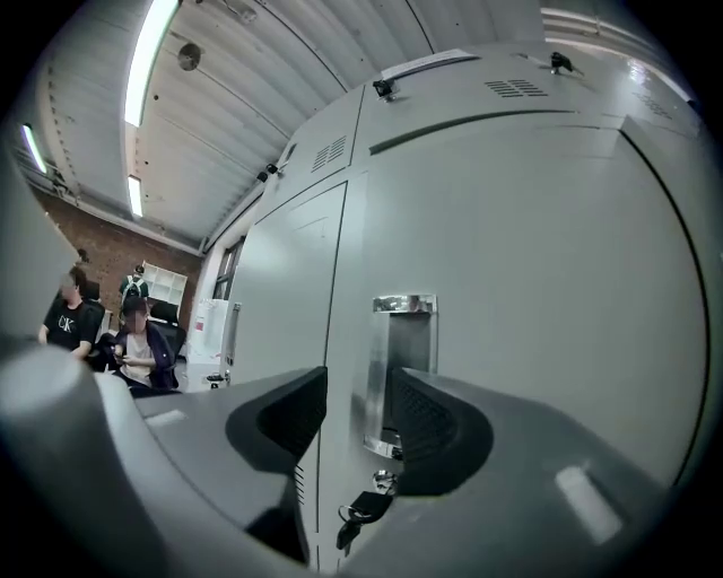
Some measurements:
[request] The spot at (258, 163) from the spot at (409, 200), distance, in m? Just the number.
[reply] 2.194
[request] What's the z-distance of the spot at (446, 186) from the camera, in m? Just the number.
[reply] 0.110
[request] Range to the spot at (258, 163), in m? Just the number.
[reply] 1.475
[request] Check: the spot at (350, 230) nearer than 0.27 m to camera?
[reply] Yes
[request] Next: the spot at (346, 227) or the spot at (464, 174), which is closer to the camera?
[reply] spot at (464, 174)
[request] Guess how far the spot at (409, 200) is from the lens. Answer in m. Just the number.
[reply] 0.126
